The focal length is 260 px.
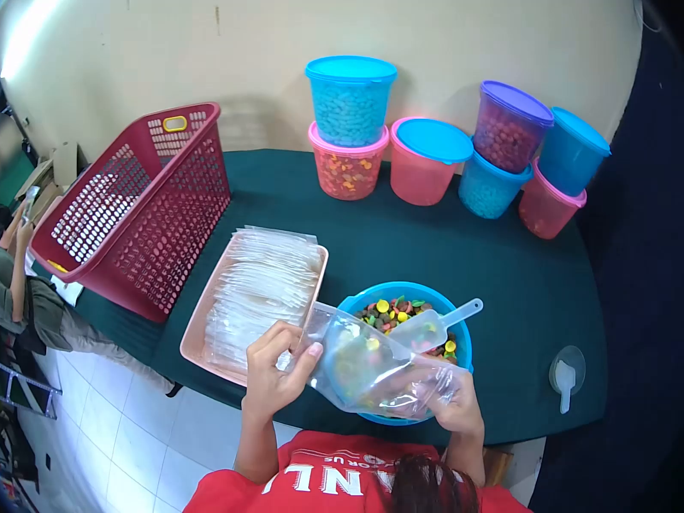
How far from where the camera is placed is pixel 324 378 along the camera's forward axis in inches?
10.14

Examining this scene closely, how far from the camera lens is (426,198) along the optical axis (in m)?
0.719

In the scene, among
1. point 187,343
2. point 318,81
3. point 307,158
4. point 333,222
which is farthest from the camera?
point 307,158

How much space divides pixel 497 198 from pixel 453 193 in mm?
154

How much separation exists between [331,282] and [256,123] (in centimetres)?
60.1

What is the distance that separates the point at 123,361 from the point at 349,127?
4.031 ft

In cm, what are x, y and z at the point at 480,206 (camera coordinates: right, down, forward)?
(40.0, -13.9, 67.0)

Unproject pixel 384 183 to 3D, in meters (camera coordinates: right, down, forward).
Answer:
(0.127, -0.216, 0.751)

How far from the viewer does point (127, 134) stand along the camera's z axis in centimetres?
55.8

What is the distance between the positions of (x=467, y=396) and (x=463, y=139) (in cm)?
60.2

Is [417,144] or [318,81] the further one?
[417,144]

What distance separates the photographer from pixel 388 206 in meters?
0.757

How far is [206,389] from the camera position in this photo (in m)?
0.422

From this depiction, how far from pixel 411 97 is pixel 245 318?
0.694 meters

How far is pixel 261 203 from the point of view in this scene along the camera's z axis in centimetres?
72.9

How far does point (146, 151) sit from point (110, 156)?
0.133 meters

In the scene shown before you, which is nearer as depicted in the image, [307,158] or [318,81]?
[318,81]

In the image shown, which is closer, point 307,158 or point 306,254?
point 306,254

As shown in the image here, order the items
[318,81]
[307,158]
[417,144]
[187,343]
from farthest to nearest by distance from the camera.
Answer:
[307,158]
[417,144]
[318,81]
[187,343]

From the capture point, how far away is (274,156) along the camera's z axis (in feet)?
3.011

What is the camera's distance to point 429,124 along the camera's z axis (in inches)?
24.29

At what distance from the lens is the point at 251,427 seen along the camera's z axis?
0.778 ft

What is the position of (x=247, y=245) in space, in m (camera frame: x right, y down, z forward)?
(-0.201, -0.023, 0.537)
